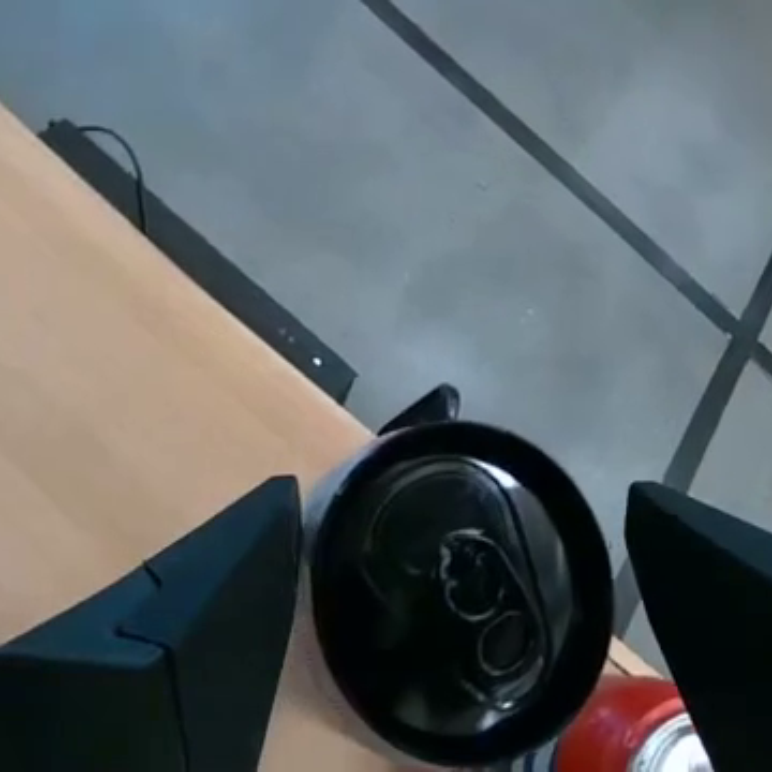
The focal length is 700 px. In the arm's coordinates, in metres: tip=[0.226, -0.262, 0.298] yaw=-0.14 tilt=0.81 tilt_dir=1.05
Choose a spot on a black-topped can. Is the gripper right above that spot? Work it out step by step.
Black-topped can: pixel (459, 580)
Spot straight below the gripper: (466, 512)
Offset right in the image ≈ -0.001 m
Offset up in the image ≈ -0.011 m
Image right, in the arm's axes = (cos(yaw), sin(yaw)) = (cos(-0.14), sin(-0.14)) = (0.990, -0.140)
Image up, in the arm's axes = (-sin(yaw), cos(yaw)) = (0.140, 0.990)
Move = offset right × image right + offset up × image up = -0.001 × (0.990, -0.140) + (-0.011) × (0.140, 0.990) = (-0.003, -0.011) m
Target = tip + move = (0.226, -0.262) + (-0.003, -0.011) = (0.223, -0.273) m
Distance to move = √((-0.003)² + (-0.011)²) = 0.011 m
Lined up (within 0.02 m)? 0.011 < 0.02, so yes
